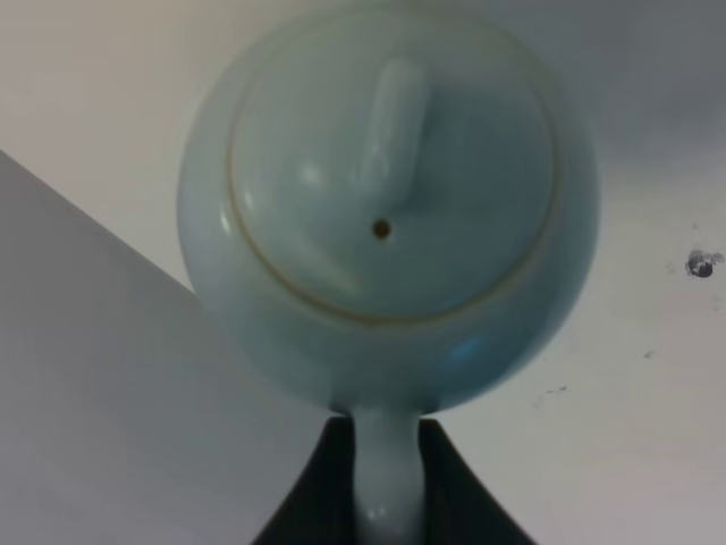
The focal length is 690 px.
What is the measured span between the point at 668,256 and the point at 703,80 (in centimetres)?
6.3

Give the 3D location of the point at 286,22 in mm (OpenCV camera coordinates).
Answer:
(-26, -81, 218)

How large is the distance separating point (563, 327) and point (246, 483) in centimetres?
22.5

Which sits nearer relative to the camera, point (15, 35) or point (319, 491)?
point (319, 491)

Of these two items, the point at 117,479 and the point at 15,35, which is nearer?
the point at 15,35

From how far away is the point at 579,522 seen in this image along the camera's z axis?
36.1cm

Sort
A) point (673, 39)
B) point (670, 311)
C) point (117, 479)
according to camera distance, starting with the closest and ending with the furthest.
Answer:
point (673, 39) → point (670, 311) → point (117, 479)

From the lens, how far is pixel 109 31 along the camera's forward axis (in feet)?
0.816

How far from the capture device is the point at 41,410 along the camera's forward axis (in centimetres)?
40.0

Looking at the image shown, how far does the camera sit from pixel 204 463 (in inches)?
15.83

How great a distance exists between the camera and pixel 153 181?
0.298 m

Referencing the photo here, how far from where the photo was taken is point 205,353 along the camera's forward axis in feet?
1.227

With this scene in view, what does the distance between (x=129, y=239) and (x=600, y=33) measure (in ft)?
0.770

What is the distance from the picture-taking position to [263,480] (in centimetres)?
40.3

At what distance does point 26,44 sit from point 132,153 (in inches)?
2.17

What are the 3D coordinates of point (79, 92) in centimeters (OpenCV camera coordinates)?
(-11.5, -7.4, 27.6)

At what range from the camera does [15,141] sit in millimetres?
314
